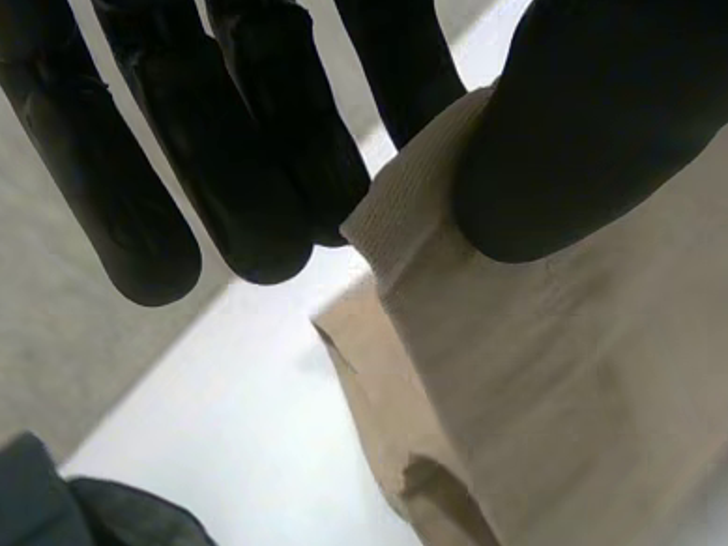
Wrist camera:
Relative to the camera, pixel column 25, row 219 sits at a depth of 68.7 cm.
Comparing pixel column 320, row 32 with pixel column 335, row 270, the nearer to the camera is pixel column 335, row 270.
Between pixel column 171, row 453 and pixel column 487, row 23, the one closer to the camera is pixel column 171, row 453.
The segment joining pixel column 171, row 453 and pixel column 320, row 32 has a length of 48.8 cm.
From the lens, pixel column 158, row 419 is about 65.6 cm away.
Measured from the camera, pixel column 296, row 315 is 62.9 cm away.
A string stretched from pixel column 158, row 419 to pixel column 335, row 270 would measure 21.0 cm.
